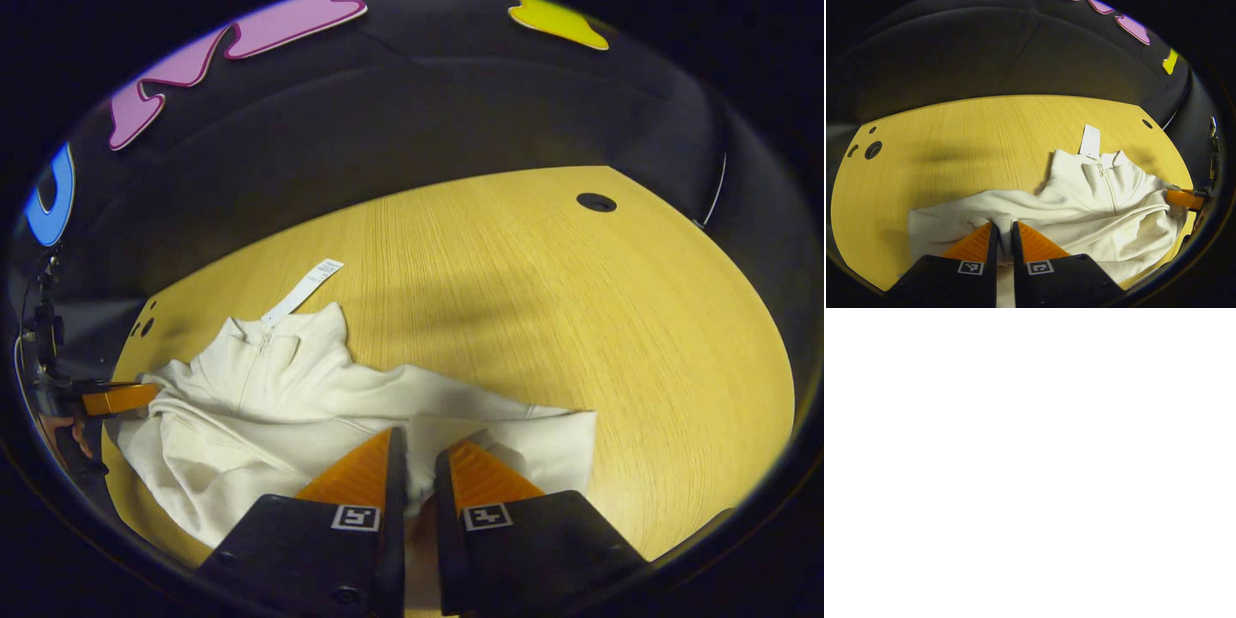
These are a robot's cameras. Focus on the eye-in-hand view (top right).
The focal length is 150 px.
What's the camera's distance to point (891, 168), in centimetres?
Approx. 17.1 centimetres

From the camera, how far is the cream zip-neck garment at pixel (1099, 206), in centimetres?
Approx. 18.1 centimetres

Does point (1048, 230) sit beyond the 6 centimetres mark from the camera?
Yes

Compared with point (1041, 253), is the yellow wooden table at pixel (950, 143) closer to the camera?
No

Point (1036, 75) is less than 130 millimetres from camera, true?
No

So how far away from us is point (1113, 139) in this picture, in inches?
Approx. 11.3 inches

